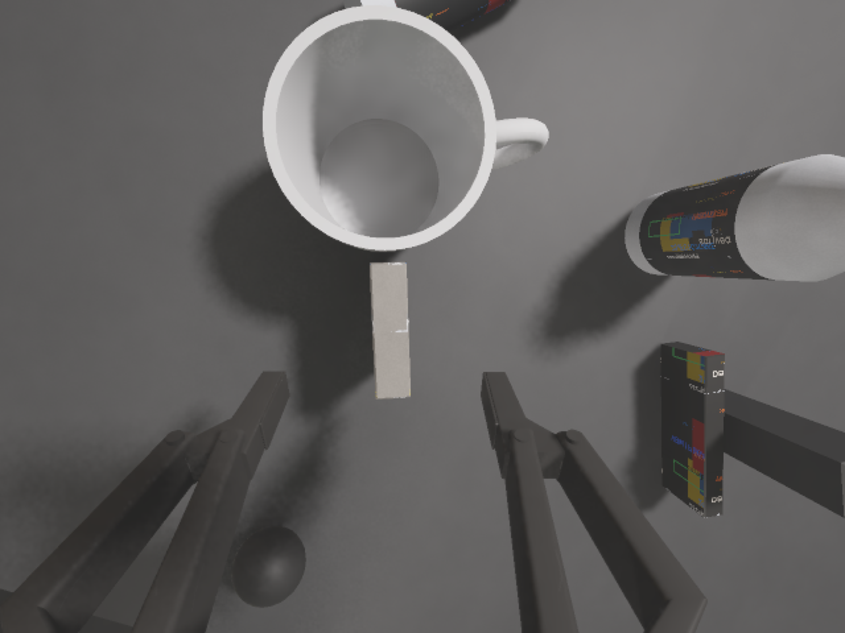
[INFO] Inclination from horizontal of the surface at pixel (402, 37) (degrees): 90°
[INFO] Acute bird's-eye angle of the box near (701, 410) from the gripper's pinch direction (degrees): 84°
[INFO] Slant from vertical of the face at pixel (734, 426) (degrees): 0°
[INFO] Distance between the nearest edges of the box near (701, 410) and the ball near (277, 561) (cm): 25.4 centimeters
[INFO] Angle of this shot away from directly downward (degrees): 10°
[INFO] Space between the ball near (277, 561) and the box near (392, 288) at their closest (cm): 12.0 centimeters
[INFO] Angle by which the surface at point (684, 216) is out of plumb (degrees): 0°
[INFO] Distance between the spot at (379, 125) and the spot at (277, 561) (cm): 26.2 centimeters
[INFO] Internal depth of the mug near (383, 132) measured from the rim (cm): 9.4 centimeters
